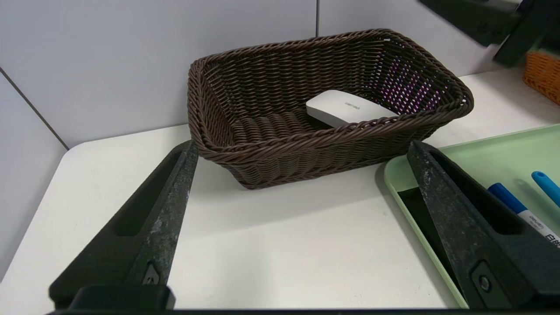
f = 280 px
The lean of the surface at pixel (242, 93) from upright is 10°.
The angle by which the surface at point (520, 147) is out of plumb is 89°.
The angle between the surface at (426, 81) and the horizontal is 79°.
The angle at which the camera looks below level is 46°.
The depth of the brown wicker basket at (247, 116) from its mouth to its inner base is 9.5 centimetres.
